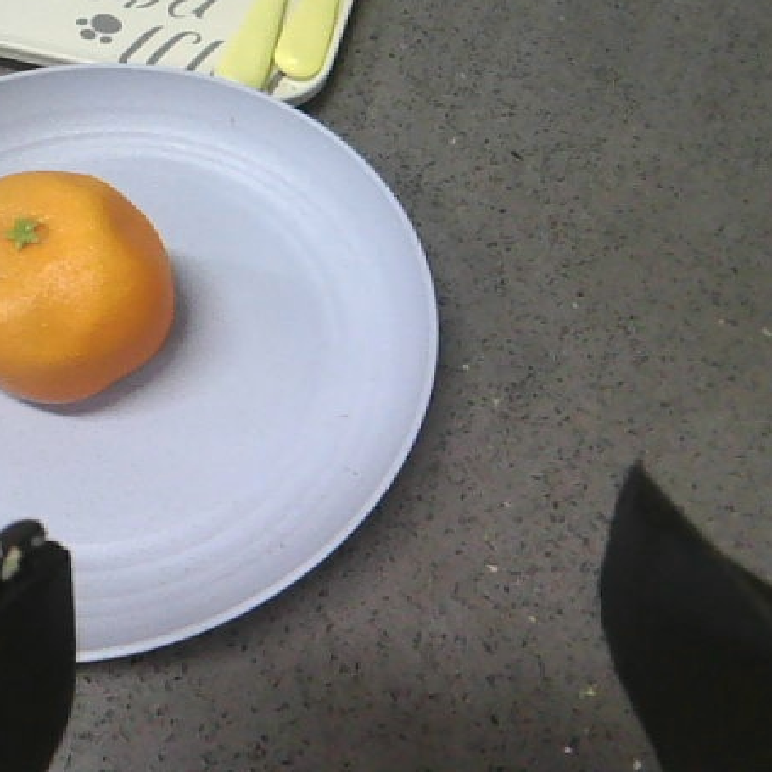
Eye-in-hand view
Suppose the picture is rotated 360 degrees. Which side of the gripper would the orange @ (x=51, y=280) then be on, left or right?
Left

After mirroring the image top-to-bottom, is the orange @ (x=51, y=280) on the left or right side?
Left

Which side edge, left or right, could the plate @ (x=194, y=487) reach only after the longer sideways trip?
Right

